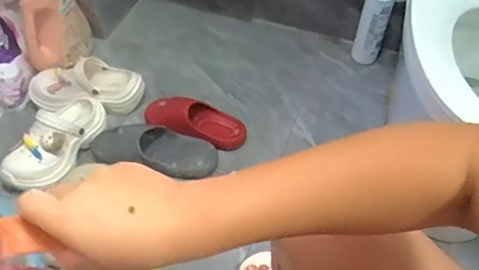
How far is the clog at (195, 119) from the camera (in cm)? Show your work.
Endpoints: (148, 104), (246, 139)
Real size ≈ 24.4 cm
Apparent size = √((246 − 148)² + (139 − 104)²) = 104 px
Focal length ≈ 470 px
Depth = focal length × real size / apparent size = 470 × 24.4 / 104 = 110.3 cm
